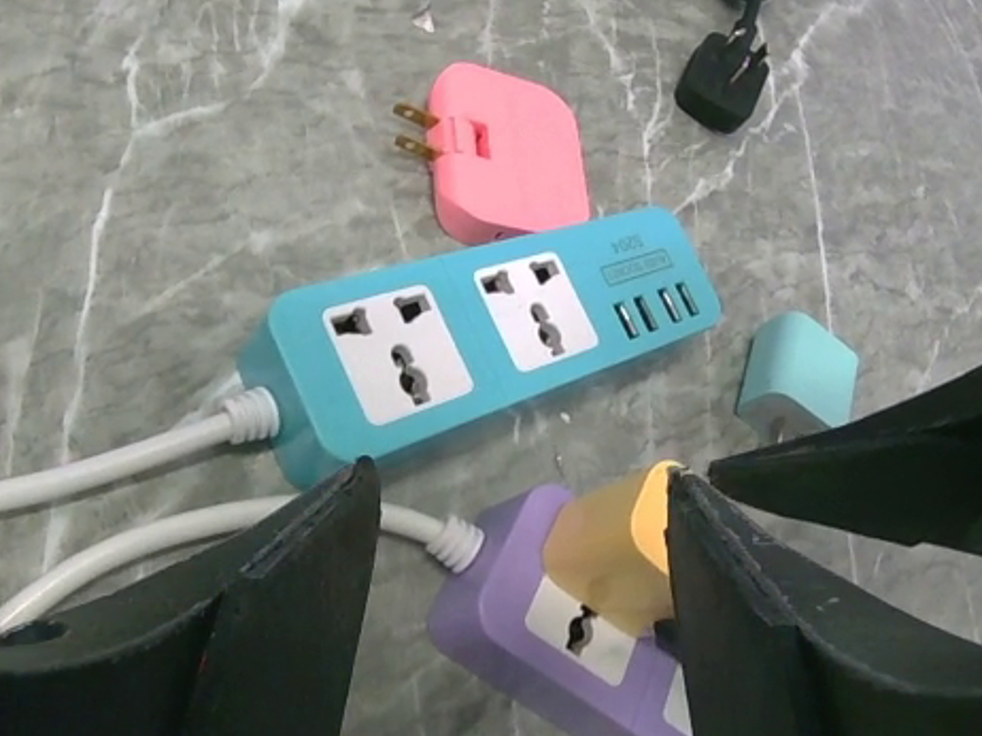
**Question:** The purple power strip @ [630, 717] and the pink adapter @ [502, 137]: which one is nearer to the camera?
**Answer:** the purple power strip

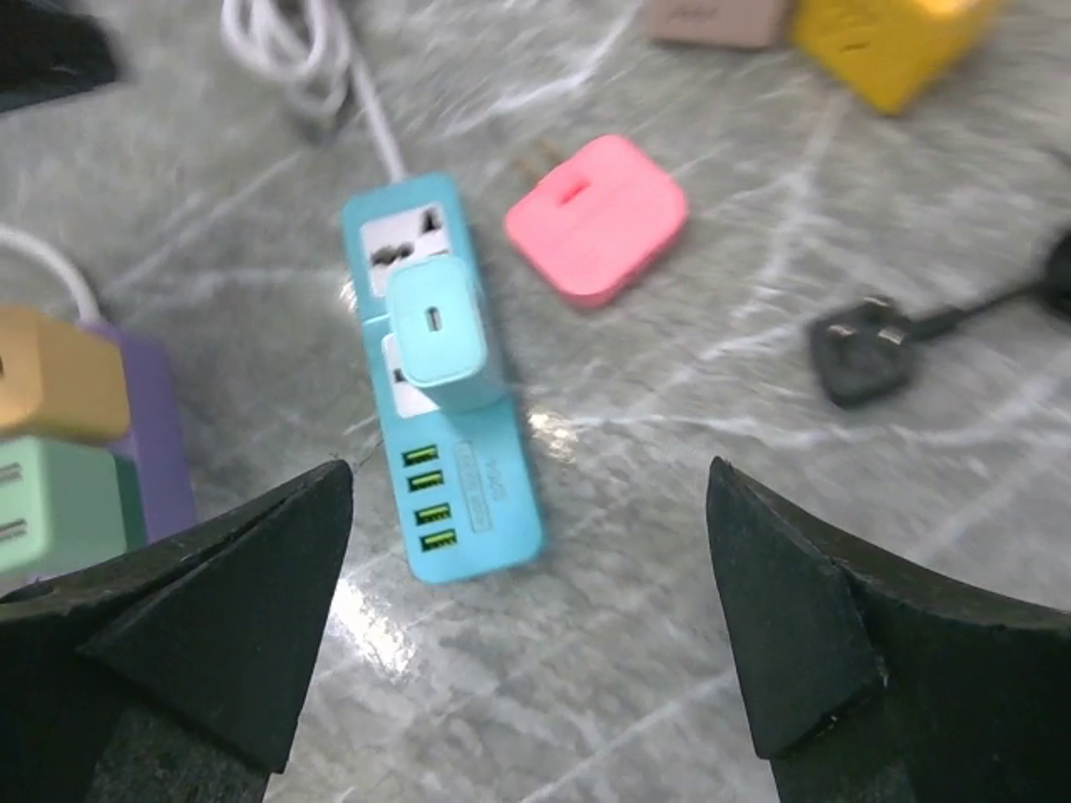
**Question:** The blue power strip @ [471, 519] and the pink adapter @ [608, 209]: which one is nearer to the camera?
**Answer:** the blue power strip

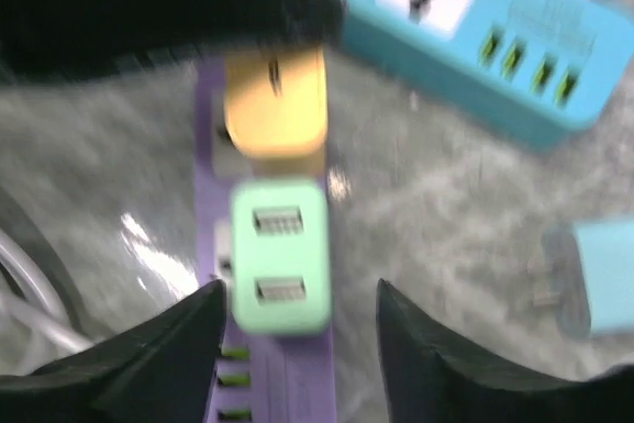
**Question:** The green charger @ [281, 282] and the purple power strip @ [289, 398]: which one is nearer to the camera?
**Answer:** the green charger

